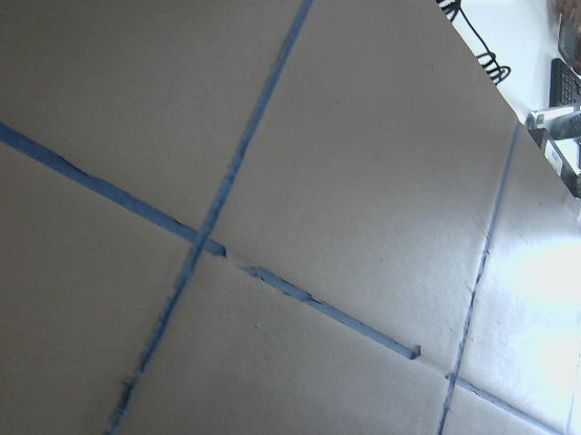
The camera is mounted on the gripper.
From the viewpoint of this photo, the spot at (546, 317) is 796 mm away.
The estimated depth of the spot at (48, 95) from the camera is 307 mm.
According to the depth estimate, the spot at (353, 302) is 484 mm from the camera.
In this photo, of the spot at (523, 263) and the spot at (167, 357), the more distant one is the spot at (523, 263).
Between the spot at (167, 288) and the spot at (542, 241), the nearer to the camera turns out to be the spot at (167, 288).
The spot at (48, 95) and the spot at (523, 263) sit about 686 mm from each other.
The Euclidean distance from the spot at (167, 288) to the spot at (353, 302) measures 203 mm.
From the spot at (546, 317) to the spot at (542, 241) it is 127 mm.
